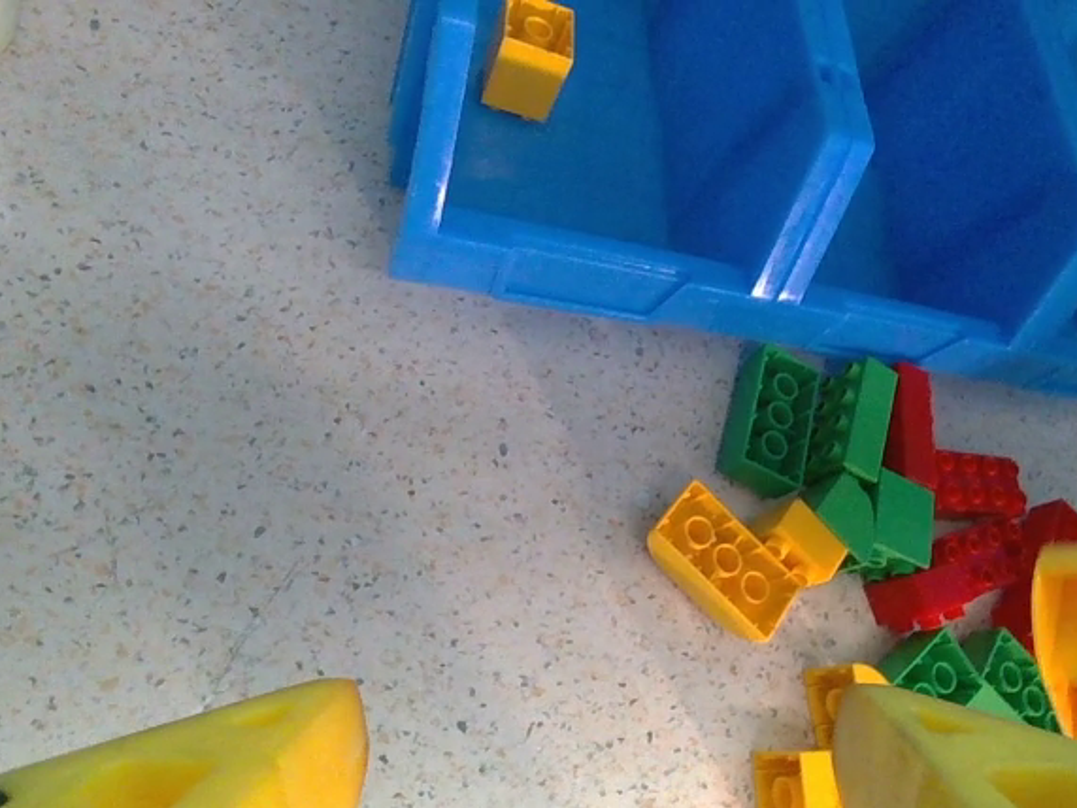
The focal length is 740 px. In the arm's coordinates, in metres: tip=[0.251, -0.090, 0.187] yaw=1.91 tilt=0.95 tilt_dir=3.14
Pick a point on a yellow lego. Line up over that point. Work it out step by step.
Yellow lego: at (532, 55)
Where the gripper would land: (378, 743)
Gap right in the picture ≈ 0.026 m
Gap up in the picture ≈ 0.277 m
Picture right, in the arm's axes = (cos(yaw), sin(yaw)) = (cos(1.91), sin(1.91)) = (-0.333, 0.943)
Picture up, in the arm's axes = (-sin(yaw), cos(yaw)) = (-0.943, -0.333)
Move = gap right * picture right + gap up * picture up = 0.026 * (-0.333, 0.943) + 0.277 * (-0.943, -0.333) = (-0.270, -0.068) m
New position = tip + move = (0.251, -0.090) + (-0.270, -0.068) = (-0.019, -0.158) m
Length of the move = sqrt((-0.270)^2 + (-0.068)^2) = 0.278 m
Lined up already (within 0.02 m)? 0.278 >= 0.02, so no
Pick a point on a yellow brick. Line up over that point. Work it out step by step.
Yellow brick: at (800, 538)
Where the gripper would land: (378, 743)
Gap right in the picture ≈ 0.154 m
Gap up in the picture ≈ 0.080 m
Picture right, in the arm's axes = (cos(yaw), sin(yaw)) = (cos(1.91), sin(1.91)) = (-0.333, 0.943)
Picture up, in the arm's axes = (-sin(yaw), cos(yaw)) = (-0.943, -0.333)
Move = gap right * picture right + gap up * picture up = 0.154 * (-0.333, 0.943) + 0.080 * (-0.943, -0.333) = (-0.127, 0.119) m
New position = tip + move = (0.251, -0.090) + (-0.127, 0.119) = (0.124, 0.029) m
Length of the move = sqrt((-0.127)^2 + 0.119^2) = 0.174 m
Lined up already (within 0.02 m)? 0.174 >= 0.02, so no
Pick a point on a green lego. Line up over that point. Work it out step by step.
Green lego: at (770, 416)
Where the gripper would land: (378, 743)
Gap right in the picture ≈ 0.151 m
Gap up in the picture ≈ 0.137 m
Picture right, in the arm's axes = (cos(yaw), sin(yaw)) = (cos(1.91), sin(1.91)) = (-0.333, 0.943)
Picture up, in the arm's axes = (-sin(yaw), cos(yaw)) = (-0.943, -0.333)
Move = gap right * picture right + gap up * picture up = 0.151 * (-0.333, 0.943) + 0.137 * (-0.943, -0.333) = (-0.179, 0.097) m
New position = tip + move = (0.251, -0.090) + (-0.179, 0.097) = (0.072, 0.007) m
Length of the move = sqrt((-0.179)^2 + 0.097^2) = 0.204 m
Lined up already (within 0.02 m)? 0.204 >= 0.02, so no
